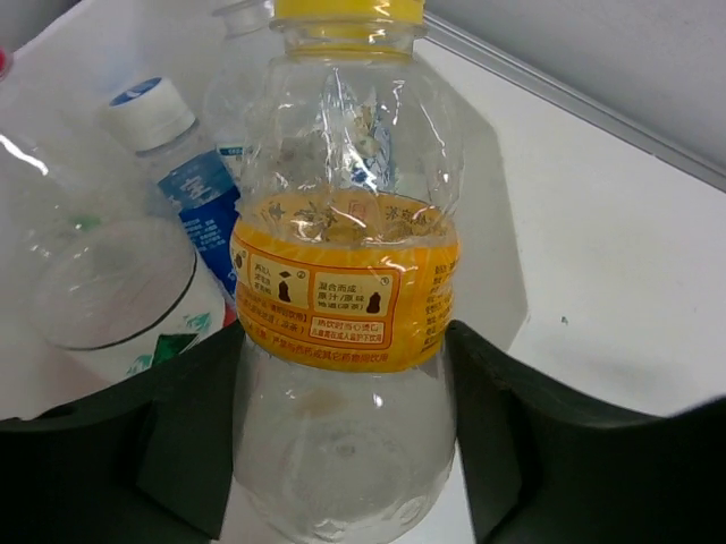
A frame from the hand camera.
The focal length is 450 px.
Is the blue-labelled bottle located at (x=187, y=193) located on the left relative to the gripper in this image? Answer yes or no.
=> yes
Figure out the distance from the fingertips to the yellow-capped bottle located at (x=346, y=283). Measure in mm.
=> About 46 mm straight-line.
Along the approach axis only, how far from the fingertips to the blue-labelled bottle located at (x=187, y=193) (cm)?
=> Approx. 7.4 cm.
